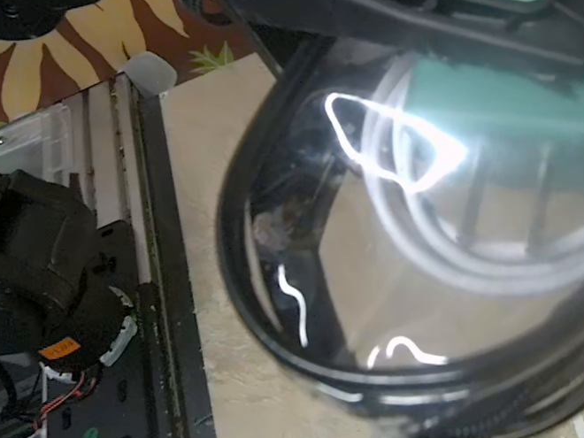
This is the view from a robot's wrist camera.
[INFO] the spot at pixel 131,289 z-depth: 54 centimetres
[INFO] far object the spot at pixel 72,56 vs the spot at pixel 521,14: The spot at pixel 72,56
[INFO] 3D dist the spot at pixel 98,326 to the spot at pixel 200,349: 7 centimetres
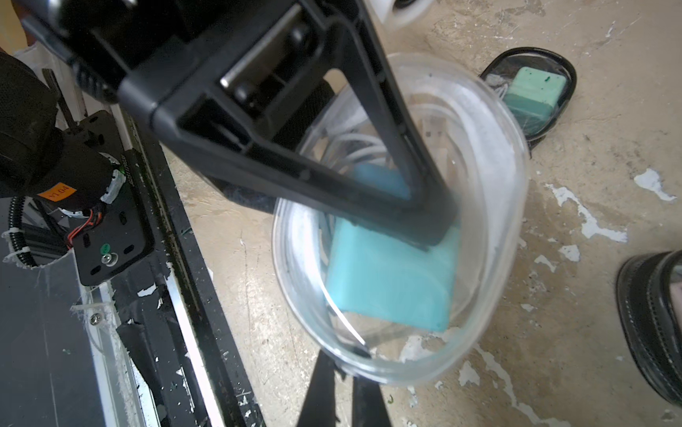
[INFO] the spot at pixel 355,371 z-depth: 8 centimetres
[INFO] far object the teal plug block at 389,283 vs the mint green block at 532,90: The mint green block
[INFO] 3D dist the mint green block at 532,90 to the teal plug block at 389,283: 26 centimetres
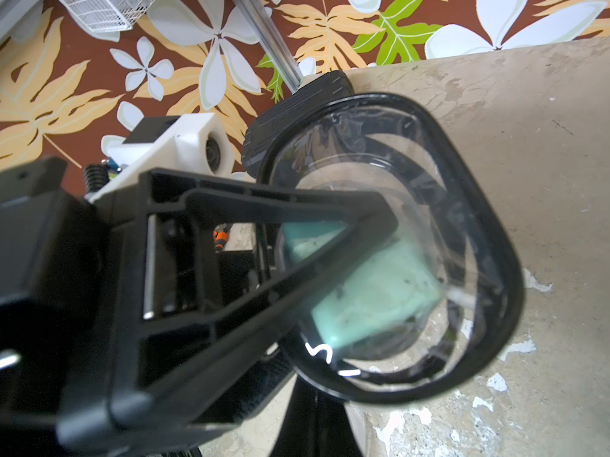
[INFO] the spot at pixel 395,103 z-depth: 9 centimetres
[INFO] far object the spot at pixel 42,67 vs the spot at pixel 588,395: The spot at pixel 42,67
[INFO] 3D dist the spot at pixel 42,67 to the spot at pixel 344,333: 59 centimetres
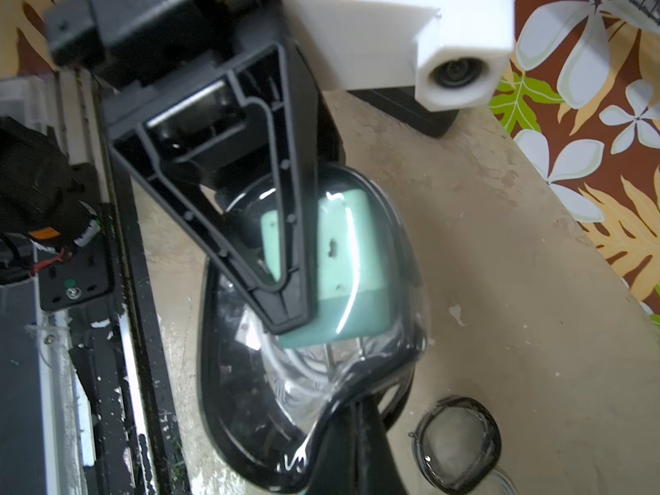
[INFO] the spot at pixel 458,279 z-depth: 43 centimetres
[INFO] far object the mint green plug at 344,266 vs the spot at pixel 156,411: The spot at pixel 156,411
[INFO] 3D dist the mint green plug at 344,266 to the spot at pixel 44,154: 38 centimetres
